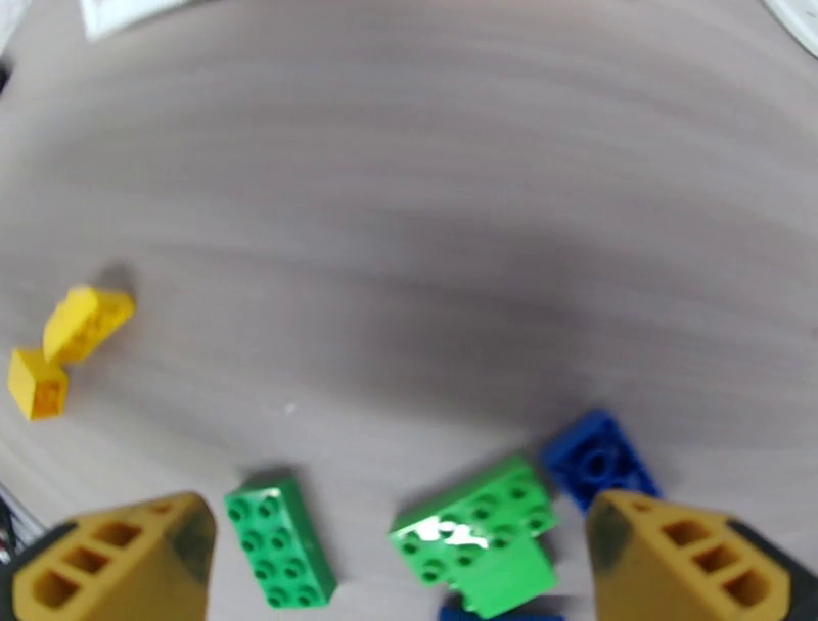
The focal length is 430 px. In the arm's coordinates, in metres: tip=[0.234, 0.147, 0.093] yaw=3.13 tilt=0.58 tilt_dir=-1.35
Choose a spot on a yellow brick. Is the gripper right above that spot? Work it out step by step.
Yellow brick: at (89, 316)
Spot straight below the gripper: (440, 447)
Offset right in the picture ≈ -0.171 m
Offset up in the picture ≈ 0.055 m
Picture right, in the arm's axes = (cos(yaw), sin(yaw)) = (cos(3.13), sin(3.13)) = (-1.000, 0.012)
Picture up, in the arm's axes = (-sin(yaw), cos(yaw)) = (-0.012, -1.000)
Move = offset right * picture right + offset up * picture up = -0.171 * (-1.000, 0.012) + 0.055 * (-0.012, -1.000) = (0.170, -0.057) m
Target = tip + move = (0.234, 0.147) + (0.170, -0.057) = (0.404, 0.090) m
Length of the move = sqrt(0.170^2 + (-0.057)^2) = 0.179 m
Lined up (within 0.02 m)? 0.179 >= 0.02, so no
